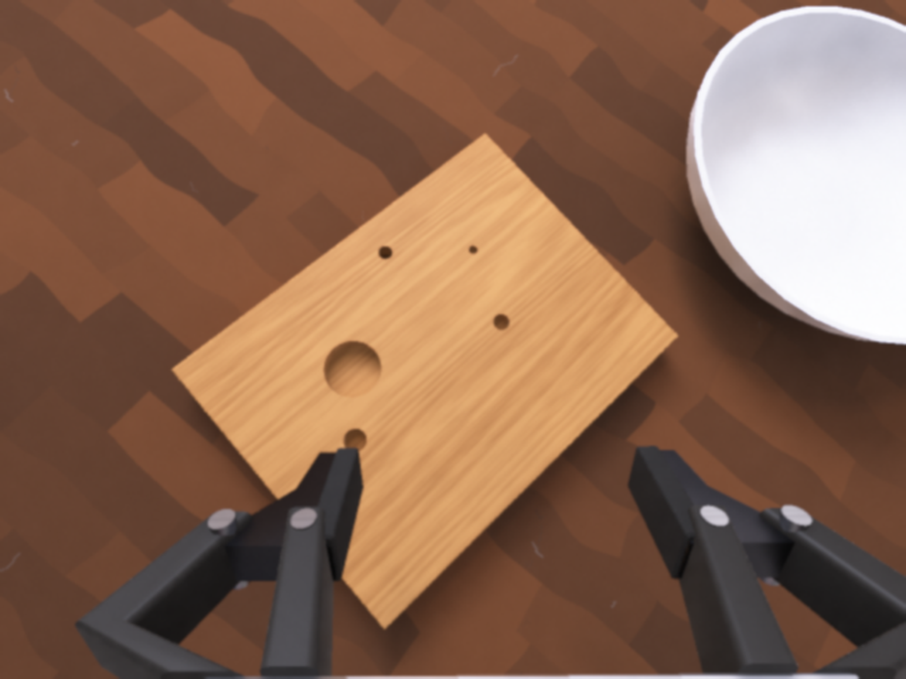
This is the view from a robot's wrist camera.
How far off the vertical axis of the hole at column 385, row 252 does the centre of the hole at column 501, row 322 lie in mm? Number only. 62
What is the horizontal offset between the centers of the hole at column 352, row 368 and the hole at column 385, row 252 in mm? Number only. 55
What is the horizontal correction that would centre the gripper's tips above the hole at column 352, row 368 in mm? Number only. 57
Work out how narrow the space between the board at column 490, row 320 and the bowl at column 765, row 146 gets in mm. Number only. 37
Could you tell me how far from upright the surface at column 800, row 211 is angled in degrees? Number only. 90
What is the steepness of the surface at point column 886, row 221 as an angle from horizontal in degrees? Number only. 28
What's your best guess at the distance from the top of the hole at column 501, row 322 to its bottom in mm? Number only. 6
